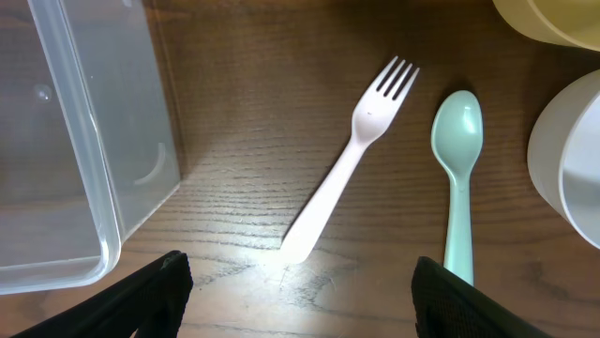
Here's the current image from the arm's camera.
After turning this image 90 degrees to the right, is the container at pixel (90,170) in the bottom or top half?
top
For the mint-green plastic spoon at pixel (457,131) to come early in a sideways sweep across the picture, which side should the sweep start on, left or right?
right
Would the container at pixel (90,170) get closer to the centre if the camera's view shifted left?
yes
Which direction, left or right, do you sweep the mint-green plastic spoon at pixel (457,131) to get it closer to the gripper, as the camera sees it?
left
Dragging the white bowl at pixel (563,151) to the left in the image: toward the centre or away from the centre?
toward the centre
